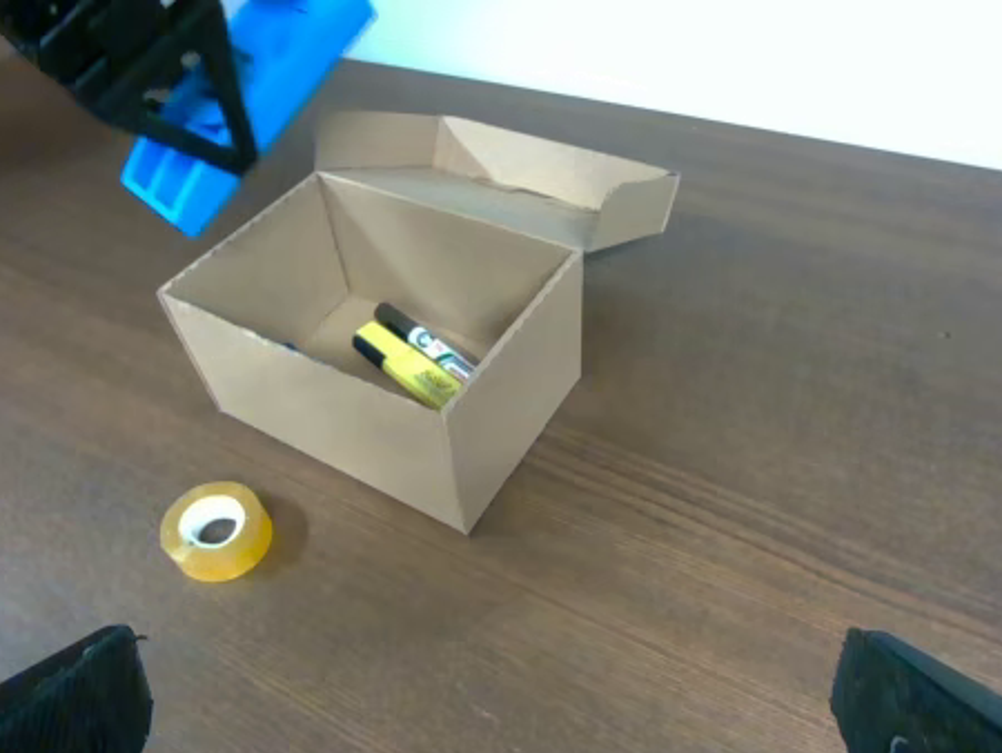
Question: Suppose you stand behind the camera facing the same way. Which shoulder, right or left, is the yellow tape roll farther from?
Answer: right

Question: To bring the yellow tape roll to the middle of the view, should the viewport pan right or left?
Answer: left

